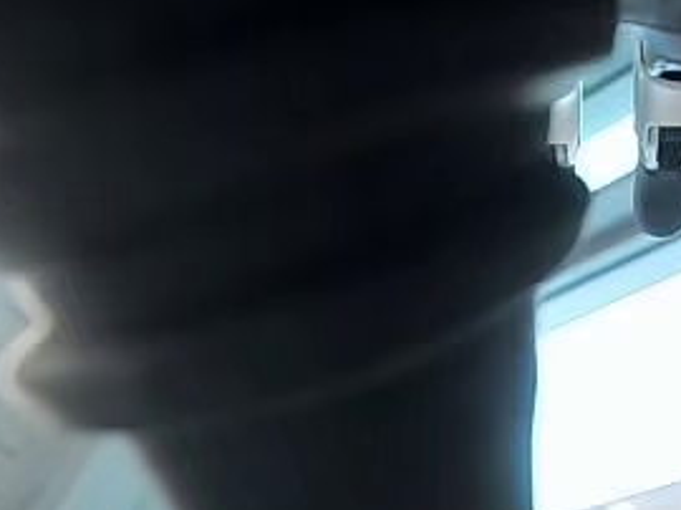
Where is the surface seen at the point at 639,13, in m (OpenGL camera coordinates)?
(0.042, 0.034, -0.106)

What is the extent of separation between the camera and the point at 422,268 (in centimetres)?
5.1

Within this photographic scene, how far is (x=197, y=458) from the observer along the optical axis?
5.8 cm

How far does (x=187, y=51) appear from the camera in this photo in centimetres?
4.9

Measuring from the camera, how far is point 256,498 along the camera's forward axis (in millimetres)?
55

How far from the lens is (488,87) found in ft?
0.180

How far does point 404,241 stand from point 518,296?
0.034ft

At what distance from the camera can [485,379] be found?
5.3cm

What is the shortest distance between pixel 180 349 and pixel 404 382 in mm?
16

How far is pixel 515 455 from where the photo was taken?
6.3 cm

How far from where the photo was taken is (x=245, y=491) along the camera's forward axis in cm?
5.6

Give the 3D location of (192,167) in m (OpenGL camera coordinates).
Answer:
(-0.009, 0.005, -0.051)

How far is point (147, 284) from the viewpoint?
0.058 m

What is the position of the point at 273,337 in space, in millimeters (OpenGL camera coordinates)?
(-4, -5, -51)
